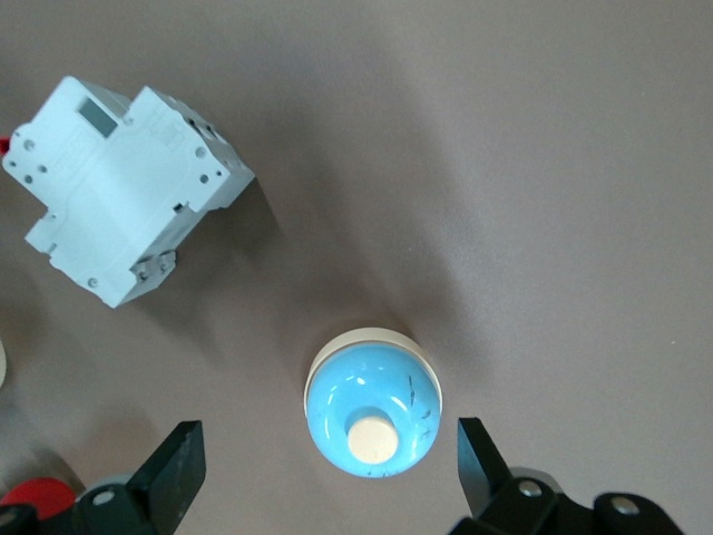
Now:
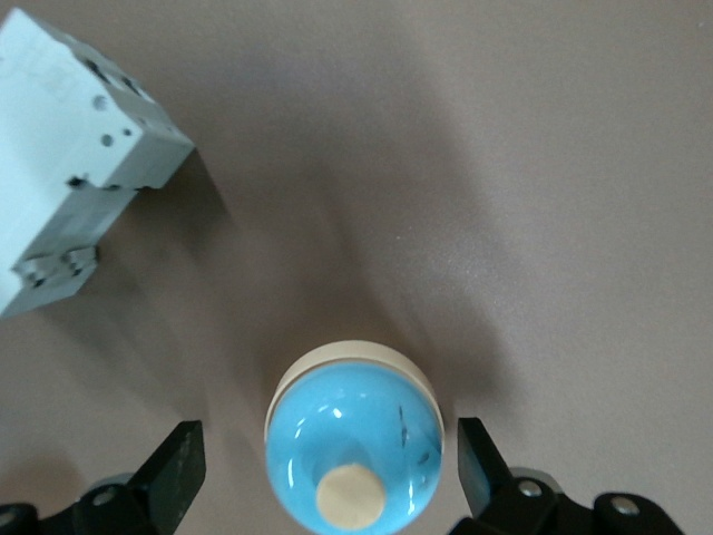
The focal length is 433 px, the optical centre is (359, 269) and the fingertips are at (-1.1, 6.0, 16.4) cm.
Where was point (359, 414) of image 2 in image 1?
[378, 382]
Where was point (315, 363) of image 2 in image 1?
[344, 344]
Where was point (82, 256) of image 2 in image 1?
[168, 259]
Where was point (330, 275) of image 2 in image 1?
[354, 275]
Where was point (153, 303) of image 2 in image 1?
[217, 295]
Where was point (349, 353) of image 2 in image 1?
[369, 337]
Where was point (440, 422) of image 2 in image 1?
[438, 388]
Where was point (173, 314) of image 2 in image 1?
[233, 304]
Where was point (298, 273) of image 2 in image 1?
[330, 273]
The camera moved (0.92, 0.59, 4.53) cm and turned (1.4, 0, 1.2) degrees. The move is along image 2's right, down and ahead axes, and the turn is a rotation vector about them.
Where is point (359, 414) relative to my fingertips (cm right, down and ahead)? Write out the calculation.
In image 1: (378, 382)
Lens distortion: small
Corrected for the turn = (378, 382) rotated by (-1.4, 0, -1.2) degrees = (381, 393)
Disparity in x = 381 - 359 = 22 px
Pixels from centre = 381 - 359 = 22 px
Depth = (focal length · move right - pixels from centre · move ahead) / disparity = (433 · 0.92 - 22 · 4.53) / 22 = (398.36 - 99.66) / 22 = 298.7 / 22 = 13.6 cm
Right of the camera = (x - centre x) · depth / focal length = (359 - 359) · 13.6 / 433 = 0.0 cm
Down from the camera = (y - centre y) · depth / focal length = (414 - 269) · 13.6 / 433 = 4.6 cm
From the fingertips = (right, down, depth) - fingertips = (0.0, 4.6, 13.6) - (-1.1, 6.0, 16.4) = (1.1, -1.4, -2.8) cm
Between the fingers? maybe
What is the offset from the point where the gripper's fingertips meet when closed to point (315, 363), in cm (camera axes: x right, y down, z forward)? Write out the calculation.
In image 1: (344, 344)
Lens distortion: small
Corrected for the turn = (344, 344) rotated by (-1.4, 0, -1.2) degrees = (346, 355)
Disparity in x = 346 - 315 = 31 px
Pixels from centre = 346 - 359 = -13 px
Depth = (focal length · move right - pixels from centre · move ahead) / disparity = (433 · 0.92 - (-13) · 4.53) / 31 = (398.36 - (-58.89)) / 31 = 457.25 / 31 = 14.8 cm
Right of the camera = (x - centre x) · depth / focal length = (315 - 359) · 14.8 / 433 = -1.5 cm
Down from the camera = (y - centre y) · depth / focal length = (363 - 269) · 14.8 / 433 = 3.2 cm
From the fingertips = (right, down, depth) - fingertips = (-1.5, 3.2, 14.8) - (-1.1, 6.0, 16.4) = (-0.4, -2.8, -1.6) cm
Between the fingers? no
